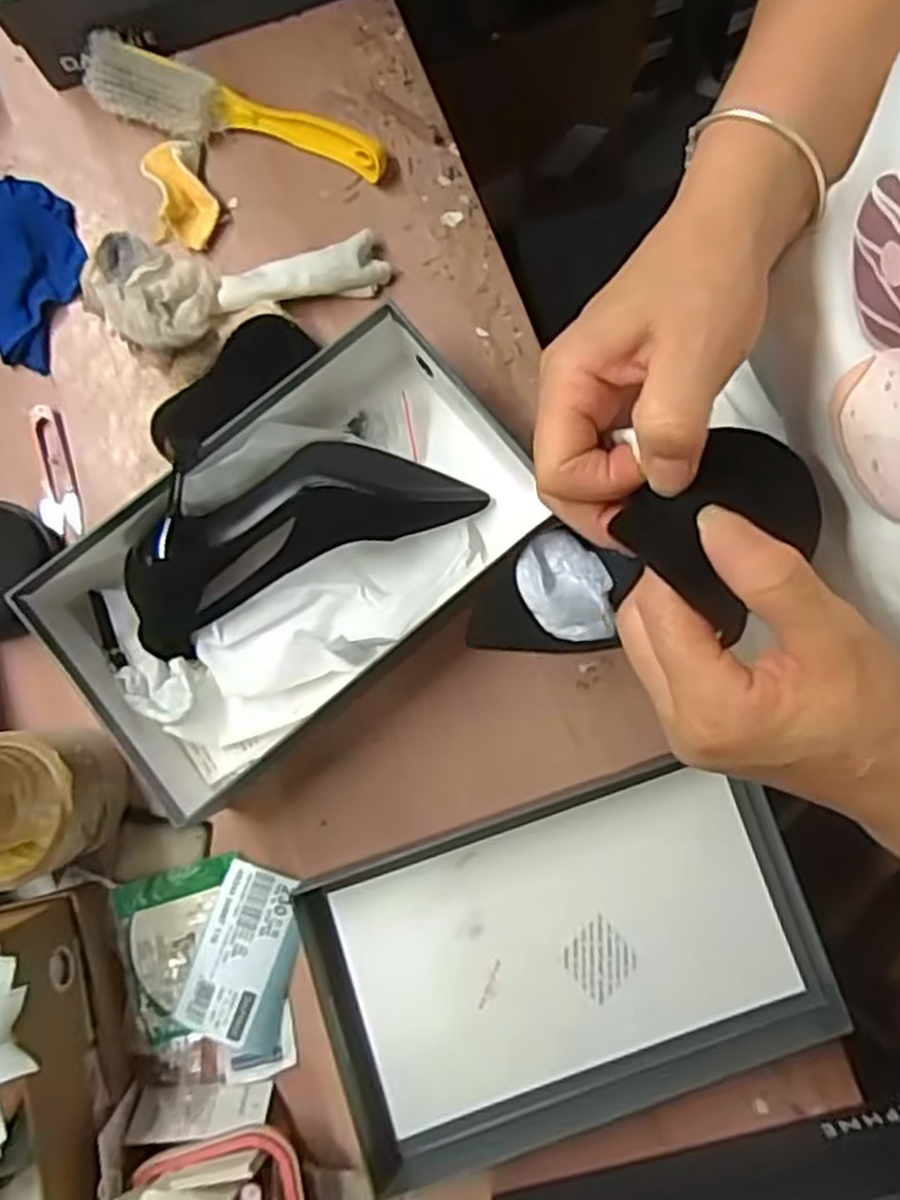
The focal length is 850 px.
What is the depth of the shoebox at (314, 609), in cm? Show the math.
Edge pixels: (96, 715), (492, 411)
Actual size across the view: about 32.5 cm
Size in the image = sqrt((492 - 96)^2 + (715 - 411)^2) = 499 px
Distance = focal length * actual size / size in the image = 850 * 32.5 / 499 = 55.4 cm
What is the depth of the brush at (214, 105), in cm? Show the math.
Edge pixels: (81, 62), (384, 182)
Actual size across the view: about 24.2 cm
Size in the image = sqrt((384 - 81)^2 + (182 - 62)^2) = 326 px
Distance = focal length * actual size / size in the image = 850 * 24.2 / 326 = 63.1 cm
